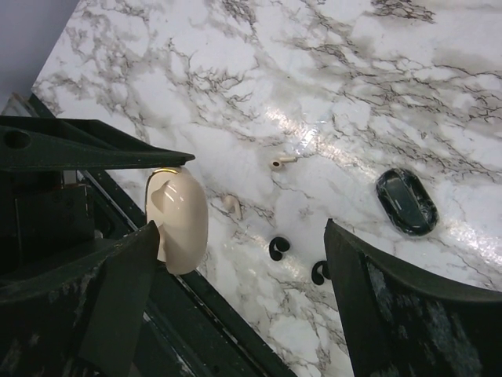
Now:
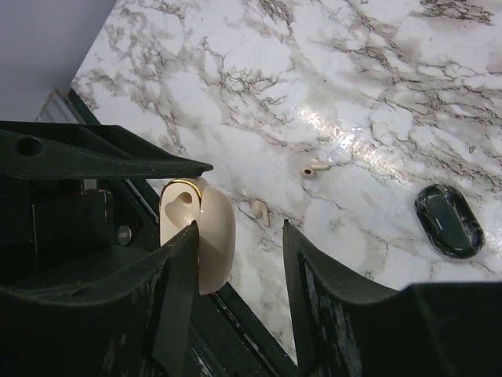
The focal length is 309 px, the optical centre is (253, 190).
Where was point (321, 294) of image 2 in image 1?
on the gripper
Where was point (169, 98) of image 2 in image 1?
[136, 99]
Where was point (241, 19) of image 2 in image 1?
[206, 20]
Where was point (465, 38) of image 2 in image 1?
[412, 35]
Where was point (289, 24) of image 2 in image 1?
[252, 25]
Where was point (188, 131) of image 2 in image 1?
[157, 131]
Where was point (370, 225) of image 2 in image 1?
[337, 212]
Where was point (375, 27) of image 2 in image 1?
[332, 26]
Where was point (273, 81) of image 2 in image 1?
[239, 79]
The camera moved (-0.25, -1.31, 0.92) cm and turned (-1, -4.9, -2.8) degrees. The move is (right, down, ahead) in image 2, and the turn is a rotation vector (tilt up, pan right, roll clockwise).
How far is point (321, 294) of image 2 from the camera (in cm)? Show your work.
Same point in image 1: it moves with the camera, so can't triangulate
Depth ≈ 6.7 cm
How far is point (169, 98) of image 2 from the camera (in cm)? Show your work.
Same point in image 1: (136, 99)
Lens distortion: small
Corrected for the turn = (136, 99) rotated by (1, 4.9, 2.8) degrees = (169, 91)
Parallax in y = 91 - 98 = -7 px, too small to triangulate
Depth ≈ 46.6 cm
